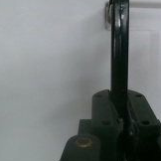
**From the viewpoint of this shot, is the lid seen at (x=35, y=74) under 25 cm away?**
Yes

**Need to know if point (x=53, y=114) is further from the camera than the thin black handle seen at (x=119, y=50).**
Yes

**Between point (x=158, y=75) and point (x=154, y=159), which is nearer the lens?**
The nearer one is point (x=154, y=159).

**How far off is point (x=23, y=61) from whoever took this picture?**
Looks like 17.1 cm.

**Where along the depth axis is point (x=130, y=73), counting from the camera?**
Estimated at 17.1 cm.

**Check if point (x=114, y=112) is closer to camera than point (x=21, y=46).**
Yes

